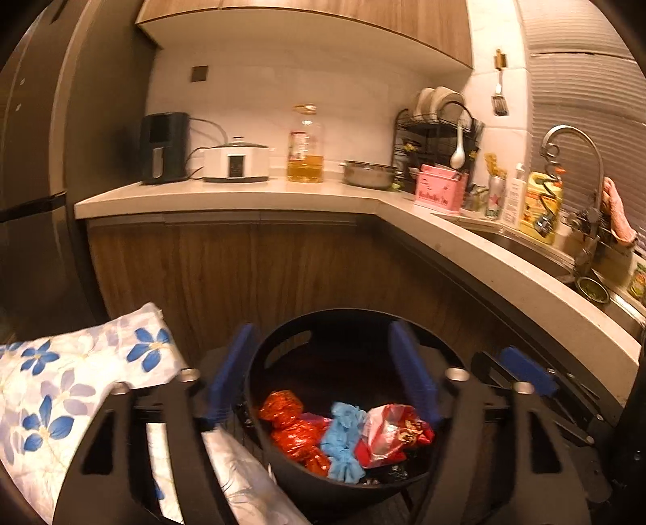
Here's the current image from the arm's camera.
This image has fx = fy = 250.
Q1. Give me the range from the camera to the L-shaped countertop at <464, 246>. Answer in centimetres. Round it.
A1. 38

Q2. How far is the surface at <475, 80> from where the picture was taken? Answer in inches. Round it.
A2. 31

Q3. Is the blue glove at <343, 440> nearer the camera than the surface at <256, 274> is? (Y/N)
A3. Y

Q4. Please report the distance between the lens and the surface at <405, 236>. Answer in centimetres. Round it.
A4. 62

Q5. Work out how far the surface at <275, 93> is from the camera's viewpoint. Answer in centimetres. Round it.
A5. 98

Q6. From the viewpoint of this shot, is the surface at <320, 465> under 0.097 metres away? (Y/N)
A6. N

